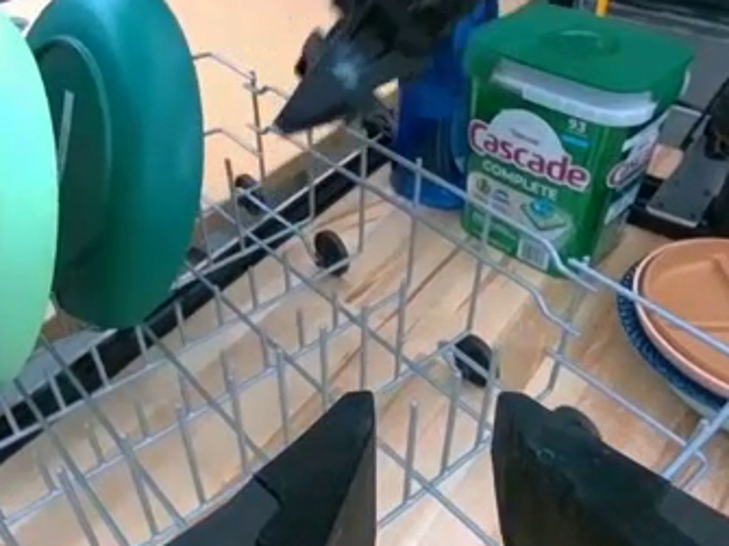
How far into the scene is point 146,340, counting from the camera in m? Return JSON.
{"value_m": 0.568}
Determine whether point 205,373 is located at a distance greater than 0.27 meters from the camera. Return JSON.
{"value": true}
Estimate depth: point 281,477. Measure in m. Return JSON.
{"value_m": 0.074}
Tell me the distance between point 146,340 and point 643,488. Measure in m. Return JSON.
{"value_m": 0.538}
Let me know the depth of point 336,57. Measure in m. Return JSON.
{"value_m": 0.401}
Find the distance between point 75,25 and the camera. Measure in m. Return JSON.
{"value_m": 0.431}
